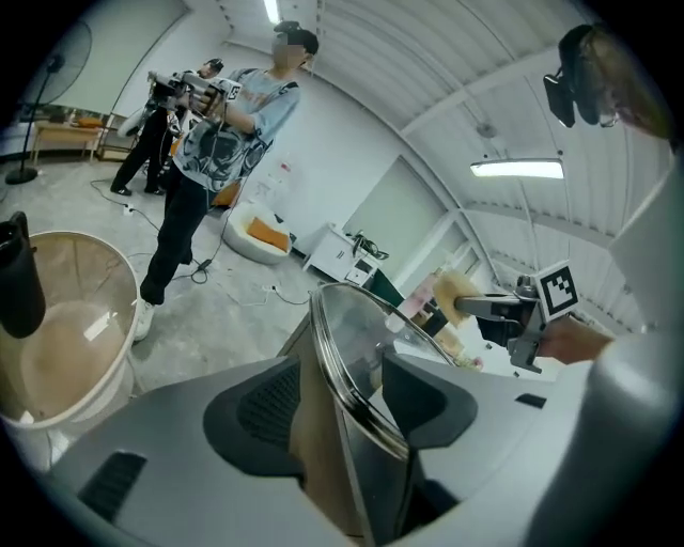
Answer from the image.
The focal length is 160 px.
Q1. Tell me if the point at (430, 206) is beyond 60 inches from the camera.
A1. Yes

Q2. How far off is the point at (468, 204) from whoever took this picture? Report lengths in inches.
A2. Approximately 101.4 inches.

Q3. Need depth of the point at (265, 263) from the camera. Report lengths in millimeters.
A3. Somewhere near 1801 millimeters.

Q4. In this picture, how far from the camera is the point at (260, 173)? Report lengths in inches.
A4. It's roughly 84.3 inches from the lens.

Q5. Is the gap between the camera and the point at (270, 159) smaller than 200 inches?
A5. Yes

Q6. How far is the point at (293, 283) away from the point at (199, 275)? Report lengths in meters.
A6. Somewhere around 1.024 meters.

